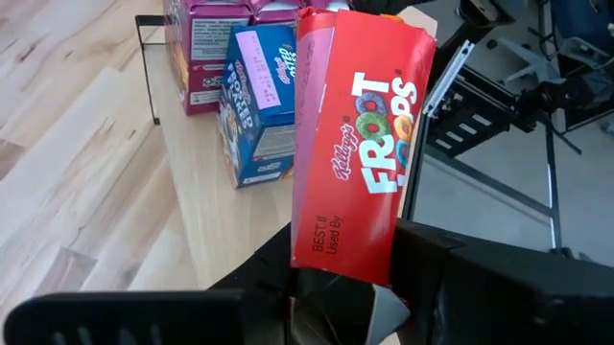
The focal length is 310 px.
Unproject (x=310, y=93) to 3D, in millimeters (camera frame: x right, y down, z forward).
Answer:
(0, -20, 75)

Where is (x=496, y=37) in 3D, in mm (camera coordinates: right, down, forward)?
(1645, -1215, 2705)

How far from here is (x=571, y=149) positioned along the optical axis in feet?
7.665

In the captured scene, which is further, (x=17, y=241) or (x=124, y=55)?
(x=124, y=55)

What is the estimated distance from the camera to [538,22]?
318.6 centimetres

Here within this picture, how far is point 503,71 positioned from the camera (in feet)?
8.413

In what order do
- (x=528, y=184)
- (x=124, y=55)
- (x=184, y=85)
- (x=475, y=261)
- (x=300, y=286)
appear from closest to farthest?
(x=475, y=261)
(x=300, y=286)
(x=184, y=85)
(x=124, y=55)
(x=528, y=184)

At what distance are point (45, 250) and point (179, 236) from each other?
13.6 centimetres

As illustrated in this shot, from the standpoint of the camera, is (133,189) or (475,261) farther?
(133,189)

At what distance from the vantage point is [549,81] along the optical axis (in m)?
0.722

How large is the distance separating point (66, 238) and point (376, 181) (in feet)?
1.321

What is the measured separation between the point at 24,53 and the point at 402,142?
20.88 inches

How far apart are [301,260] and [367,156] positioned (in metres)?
0.029

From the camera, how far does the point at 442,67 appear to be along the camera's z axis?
2.182 feet

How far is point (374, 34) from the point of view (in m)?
0.074

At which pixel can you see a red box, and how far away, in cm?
(360, 144), 7.3 cm

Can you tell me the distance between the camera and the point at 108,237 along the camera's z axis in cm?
36.1

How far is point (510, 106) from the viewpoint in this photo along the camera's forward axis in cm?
74.8

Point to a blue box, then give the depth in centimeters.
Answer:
[260, 100], 17.8 centimeters
